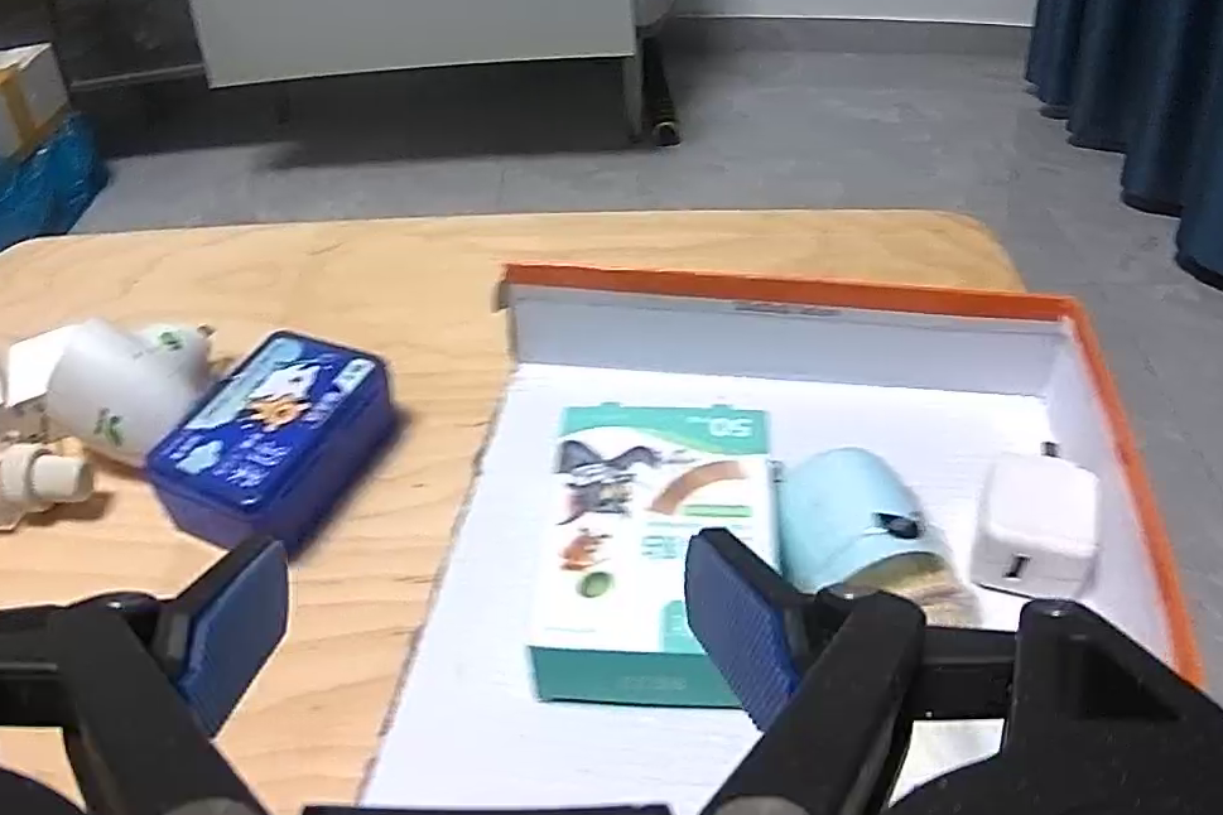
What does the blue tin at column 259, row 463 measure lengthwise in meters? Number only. 0.093
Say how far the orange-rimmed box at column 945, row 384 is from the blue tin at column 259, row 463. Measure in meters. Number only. 0.258
